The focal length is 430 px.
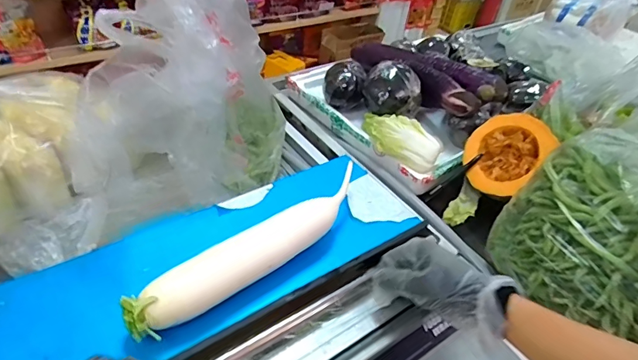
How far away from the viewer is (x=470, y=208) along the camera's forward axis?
838mm

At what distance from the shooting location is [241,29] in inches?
29.14

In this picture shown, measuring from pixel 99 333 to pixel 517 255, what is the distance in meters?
0.56

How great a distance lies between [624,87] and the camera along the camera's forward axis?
0.93 metres

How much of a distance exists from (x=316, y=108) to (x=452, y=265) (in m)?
0.65

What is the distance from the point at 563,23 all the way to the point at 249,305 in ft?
4.24

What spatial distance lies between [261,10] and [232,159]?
1743 mm

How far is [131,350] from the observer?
410mm

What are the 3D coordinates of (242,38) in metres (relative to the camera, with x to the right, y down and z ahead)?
(-0.133, -0.244, 0.748)

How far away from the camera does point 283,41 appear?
2.48 metres

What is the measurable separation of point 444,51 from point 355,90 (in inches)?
14.79

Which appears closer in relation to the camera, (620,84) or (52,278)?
(52,278)

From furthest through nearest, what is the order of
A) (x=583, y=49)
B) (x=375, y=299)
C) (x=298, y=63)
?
(x=298, y=63)
(x=583, y=49)
(x=375, y=299)

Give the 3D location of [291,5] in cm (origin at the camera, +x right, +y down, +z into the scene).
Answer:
(-14.8, -92.9, 230.4)

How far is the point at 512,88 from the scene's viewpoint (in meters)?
1.13

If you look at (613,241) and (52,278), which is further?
(613,241)

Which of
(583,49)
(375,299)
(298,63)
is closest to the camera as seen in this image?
(375,299)

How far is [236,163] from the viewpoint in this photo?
0.71m

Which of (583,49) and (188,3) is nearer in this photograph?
(188,3)

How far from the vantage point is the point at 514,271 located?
2.120ft

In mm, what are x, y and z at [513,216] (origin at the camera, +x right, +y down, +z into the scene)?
(306, 58, 682)

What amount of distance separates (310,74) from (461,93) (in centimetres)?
37.1

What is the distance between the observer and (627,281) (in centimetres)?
52.8
